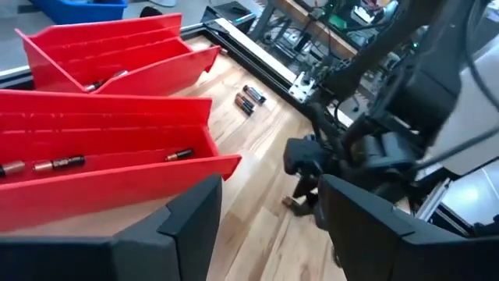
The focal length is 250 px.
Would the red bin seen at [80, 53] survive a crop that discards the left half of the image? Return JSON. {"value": "no"}
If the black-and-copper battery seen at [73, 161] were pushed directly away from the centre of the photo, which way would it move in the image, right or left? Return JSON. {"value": "left"}
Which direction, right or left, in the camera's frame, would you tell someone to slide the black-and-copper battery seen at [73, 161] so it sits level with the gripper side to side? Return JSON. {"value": "right"}
